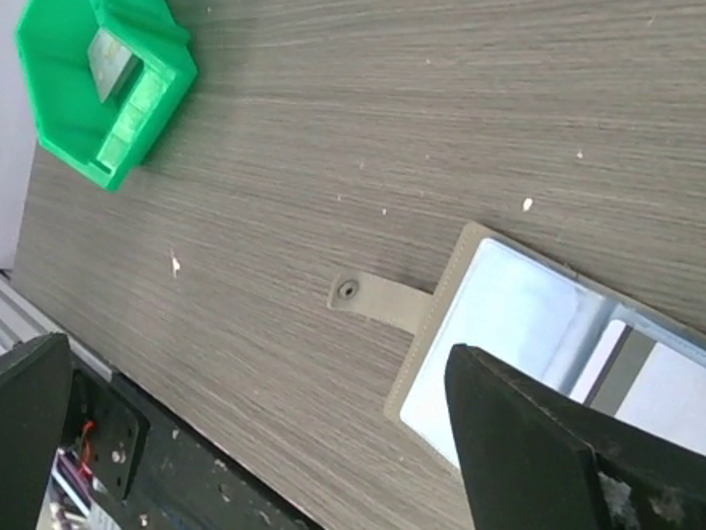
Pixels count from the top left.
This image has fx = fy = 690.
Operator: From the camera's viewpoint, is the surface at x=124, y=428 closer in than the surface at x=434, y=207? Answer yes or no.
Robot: no
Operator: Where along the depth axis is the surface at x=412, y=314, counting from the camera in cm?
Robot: 34.0
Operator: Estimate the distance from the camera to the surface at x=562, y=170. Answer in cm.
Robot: 30.3
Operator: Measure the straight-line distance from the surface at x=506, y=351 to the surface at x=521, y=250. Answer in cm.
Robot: 4.3
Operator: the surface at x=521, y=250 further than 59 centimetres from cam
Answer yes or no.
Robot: no
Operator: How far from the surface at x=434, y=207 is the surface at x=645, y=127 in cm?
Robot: 9.9
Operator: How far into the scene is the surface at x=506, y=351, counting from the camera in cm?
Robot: 29.8
